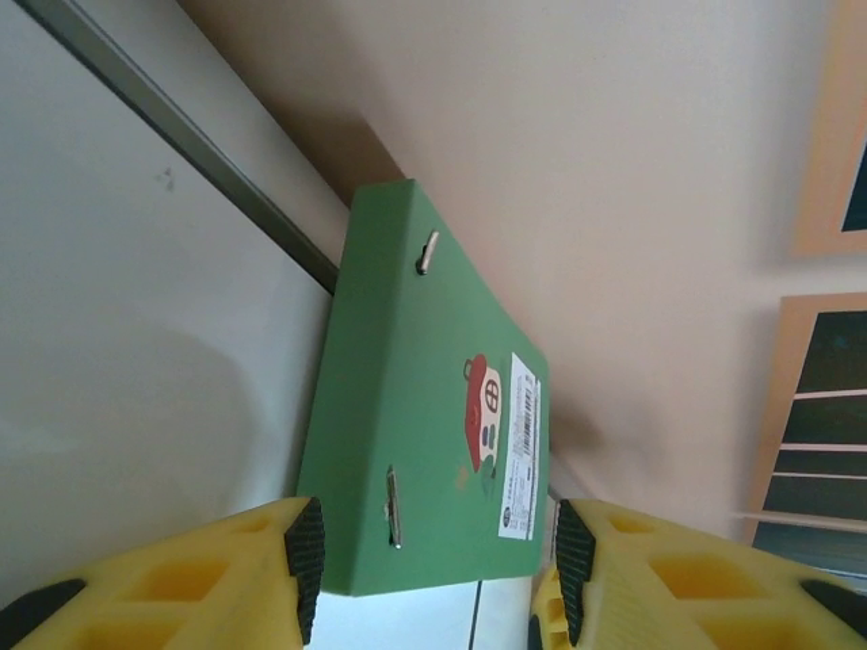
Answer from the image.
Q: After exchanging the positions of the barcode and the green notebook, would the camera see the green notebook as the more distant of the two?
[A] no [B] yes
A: B
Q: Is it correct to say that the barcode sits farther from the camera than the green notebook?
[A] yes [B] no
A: A
